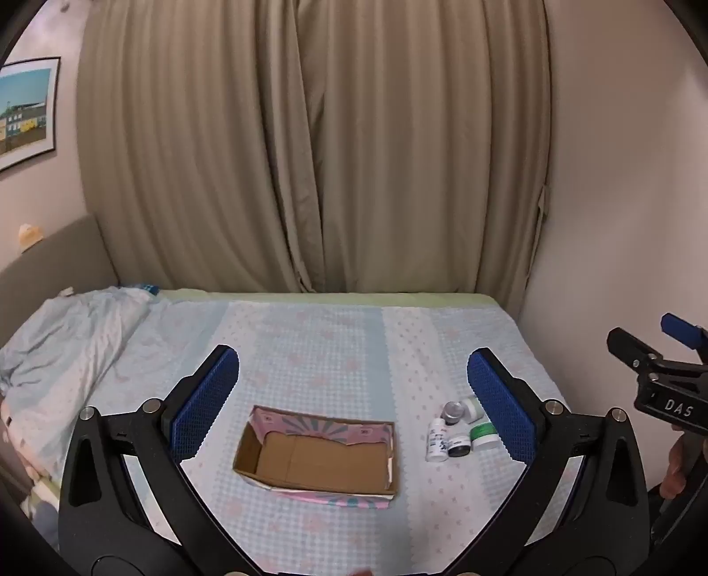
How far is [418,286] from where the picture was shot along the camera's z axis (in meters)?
0.99

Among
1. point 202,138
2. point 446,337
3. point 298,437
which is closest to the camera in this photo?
point 298,437

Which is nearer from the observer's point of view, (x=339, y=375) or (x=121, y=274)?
(x=339, y=375)

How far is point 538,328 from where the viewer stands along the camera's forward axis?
0.88m

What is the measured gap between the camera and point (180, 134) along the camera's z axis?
677 millimetres

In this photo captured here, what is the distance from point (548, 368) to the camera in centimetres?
79.0

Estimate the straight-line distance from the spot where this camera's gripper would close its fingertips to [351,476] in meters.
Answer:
0.54

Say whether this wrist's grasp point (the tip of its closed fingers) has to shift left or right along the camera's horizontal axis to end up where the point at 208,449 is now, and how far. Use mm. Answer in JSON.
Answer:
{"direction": "left", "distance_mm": 363}

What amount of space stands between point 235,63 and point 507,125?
88.5cm

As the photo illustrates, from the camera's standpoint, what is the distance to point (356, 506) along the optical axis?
16.46 inches

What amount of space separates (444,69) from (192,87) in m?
0.78

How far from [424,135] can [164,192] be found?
0.91m

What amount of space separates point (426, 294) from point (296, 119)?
0.78 metres

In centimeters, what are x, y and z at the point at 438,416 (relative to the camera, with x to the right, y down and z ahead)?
(22.4, 36.7, 63.2)

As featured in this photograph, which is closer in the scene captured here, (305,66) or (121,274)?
(305,66)

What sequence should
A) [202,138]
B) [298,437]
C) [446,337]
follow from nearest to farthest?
[298,437] < [202,138] < [446,337]

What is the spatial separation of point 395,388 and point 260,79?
99.1 cm

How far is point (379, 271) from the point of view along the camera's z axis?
0.96 metres

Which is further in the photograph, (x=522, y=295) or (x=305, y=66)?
(x=522, y=295)

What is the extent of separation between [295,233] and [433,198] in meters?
0.47

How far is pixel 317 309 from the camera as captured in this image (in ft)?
3.50

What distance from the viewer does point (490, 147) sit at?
724 mm

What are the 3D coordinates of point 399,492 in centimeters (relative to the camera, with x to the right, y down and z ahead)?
(9.7, 46.3, 44.9)

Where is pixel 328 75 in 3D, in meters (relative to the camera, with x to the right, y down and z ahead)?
(-0.071, -0.558, 0.600)

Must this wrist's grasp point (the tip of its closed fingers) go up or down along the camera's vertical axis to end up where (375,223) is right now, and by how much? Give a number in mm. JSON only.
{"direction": "up", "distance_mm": 209}

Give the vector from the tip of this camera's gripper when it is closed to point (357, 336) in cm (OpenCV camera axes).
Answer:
(1.2, 16.6, 80.2)

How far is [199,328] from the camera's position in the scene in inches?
36.45
